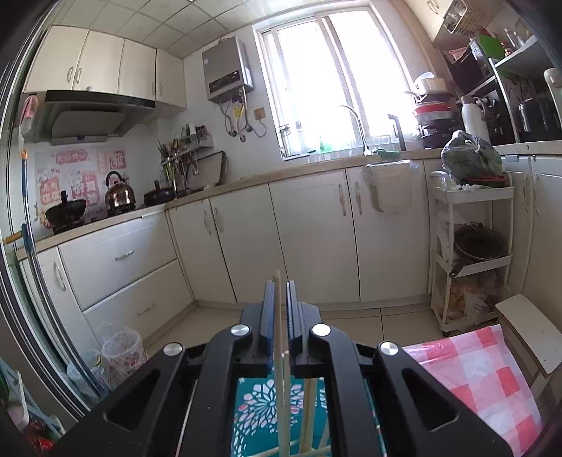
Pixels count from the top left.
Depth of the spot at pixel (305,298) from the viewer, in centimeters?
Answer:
112.9 cm
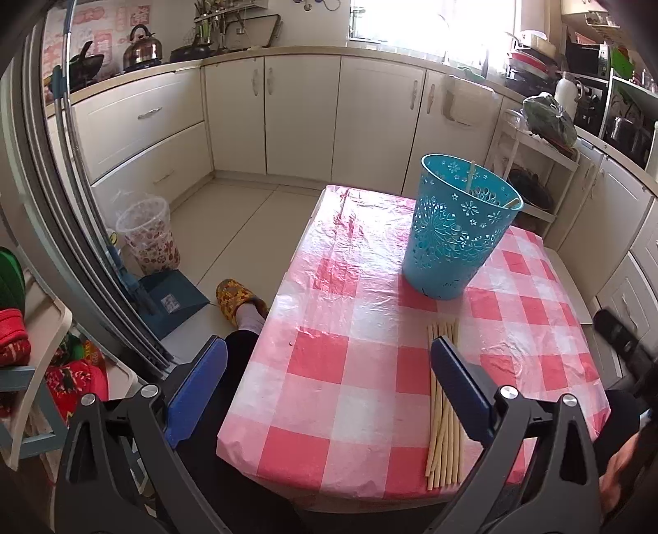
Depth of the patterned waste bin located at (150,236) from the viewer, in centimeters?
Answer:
70.3 cm
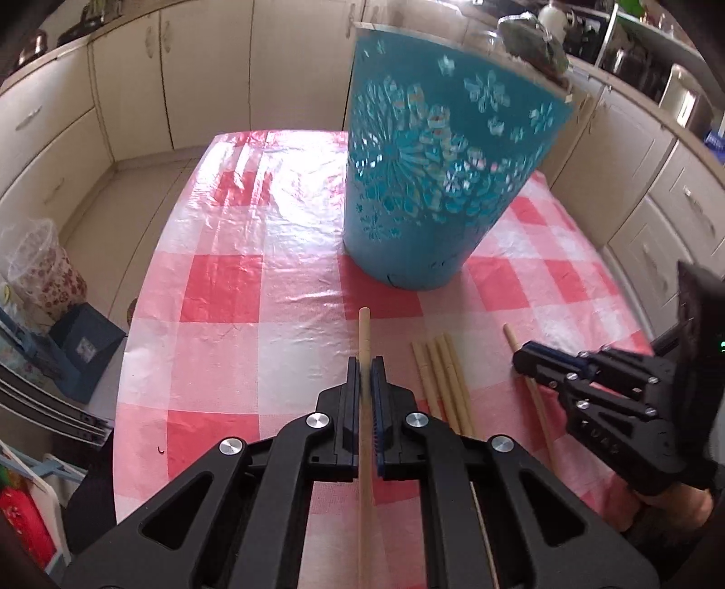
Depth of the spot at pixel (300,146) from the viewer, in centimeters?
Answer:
28.8 cm
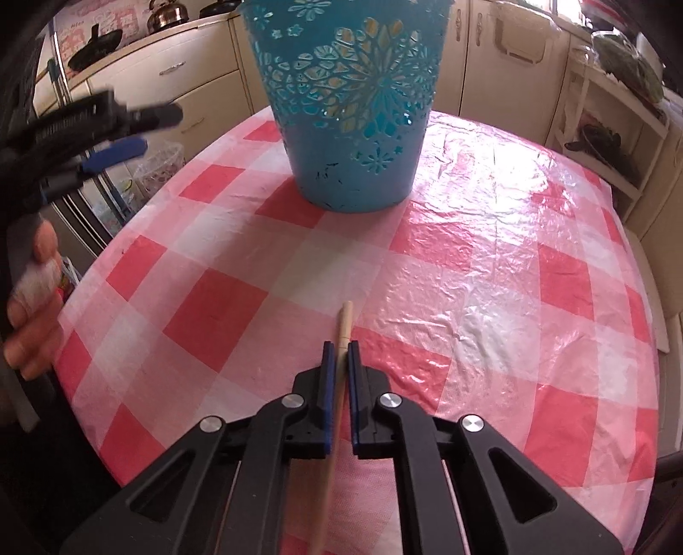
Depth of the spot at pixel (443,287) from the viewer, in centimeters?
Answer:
14.7 cm
